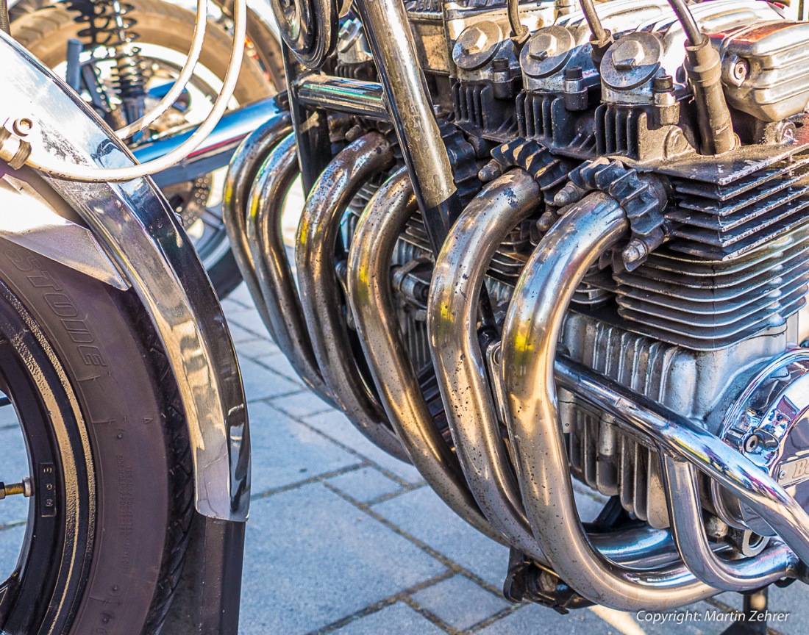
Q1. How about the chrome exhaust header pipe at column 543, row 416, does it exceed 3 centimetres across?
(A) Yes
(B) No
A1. (A)

